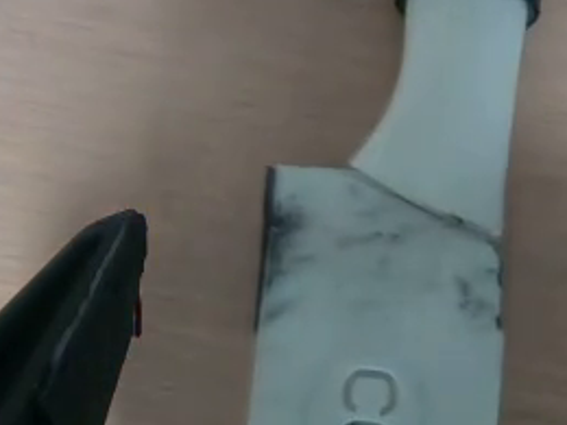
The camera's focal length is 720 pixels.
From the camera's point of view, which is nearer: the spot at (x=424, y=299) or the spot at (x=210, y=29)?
the spot at (x=424, y=299)
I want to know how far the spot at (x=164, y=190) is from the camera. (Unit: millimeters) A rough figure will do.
135mm
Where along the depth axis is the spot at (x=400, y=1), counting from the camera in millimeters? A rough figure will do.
131mm
